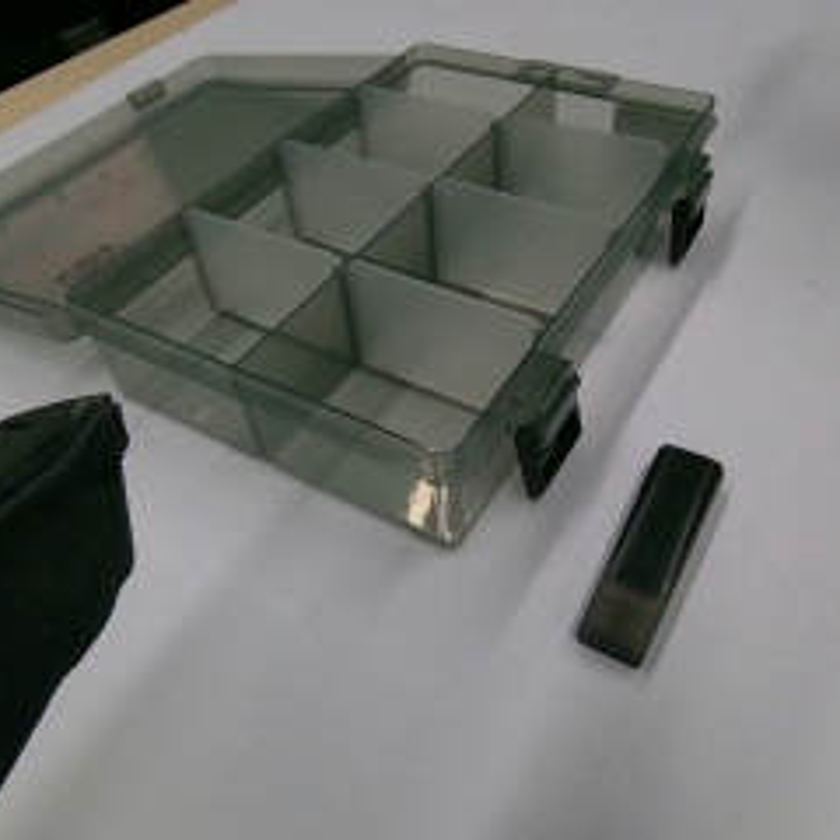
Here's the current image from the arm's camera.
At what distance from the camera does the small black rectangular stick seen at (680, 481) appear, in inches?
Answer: 7.9in
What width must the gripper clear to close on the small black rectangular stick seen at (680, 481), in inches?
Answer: 0.7in
